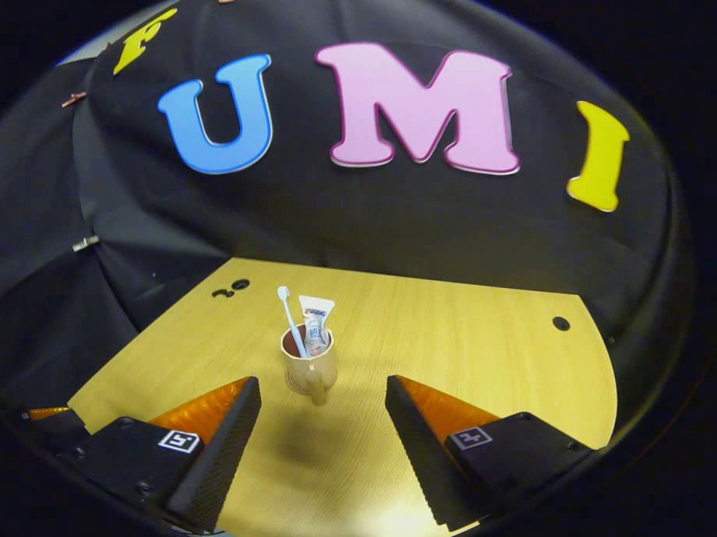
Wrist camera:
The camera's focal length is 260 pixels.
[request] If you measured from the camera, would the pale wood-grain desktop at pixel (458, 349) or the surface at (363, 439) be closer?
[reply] the surface at (363, 439)
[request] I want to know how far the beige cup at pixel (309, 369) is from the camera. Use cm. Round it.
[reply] approx. 31 cm
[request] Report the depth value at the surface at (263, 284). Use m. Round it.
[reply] approx. 0.66 m
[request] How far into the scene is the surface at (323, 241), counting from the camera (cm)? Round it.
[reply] approx. 61 cm
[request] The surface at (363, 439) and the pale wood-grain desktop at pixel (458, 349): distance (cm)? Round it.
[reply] approx. 26 cm
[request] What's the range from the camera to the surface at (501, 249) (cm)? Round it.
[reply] approx. 51 cm
